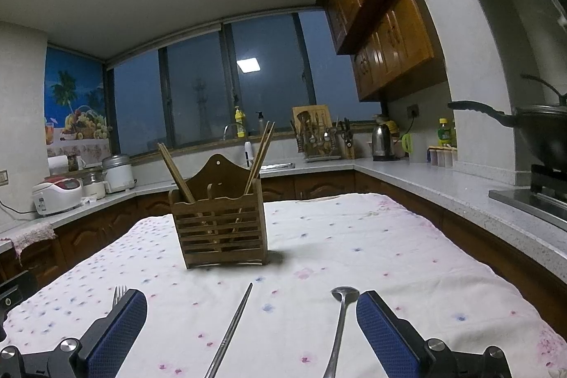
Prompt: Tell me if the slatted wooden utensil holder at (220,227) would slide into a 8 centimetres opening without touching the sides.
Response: no

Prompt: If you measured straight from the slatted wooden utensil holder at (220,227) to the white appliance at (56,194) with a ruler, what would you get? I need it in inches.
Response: 50.8

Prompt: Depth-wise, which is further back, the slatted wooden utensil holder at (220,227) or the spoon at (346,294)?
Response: slatted wooden utensil holder

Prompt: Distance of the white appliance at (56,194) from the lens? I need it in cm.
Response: 113.6

